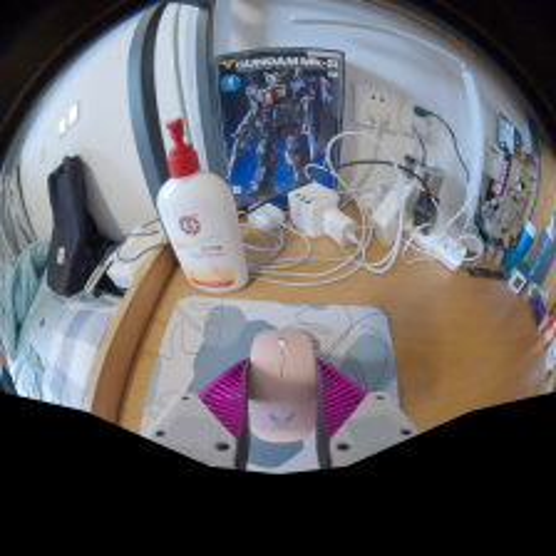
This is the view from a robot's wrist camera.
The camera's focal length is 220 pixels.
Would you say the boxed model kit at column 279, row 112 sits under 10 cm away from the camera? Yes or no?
No.
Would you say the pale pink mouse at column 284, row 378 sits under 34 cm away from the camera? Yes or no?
Yes.
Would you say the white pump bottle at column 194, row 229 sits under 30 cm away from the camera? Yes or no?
Yes.
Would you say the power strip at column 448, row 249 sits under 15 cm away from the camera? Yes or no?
No.
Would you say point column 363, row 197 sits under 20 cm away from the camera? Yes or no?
No.
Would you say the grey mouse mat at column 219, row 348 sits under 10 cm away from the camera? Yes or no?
No.
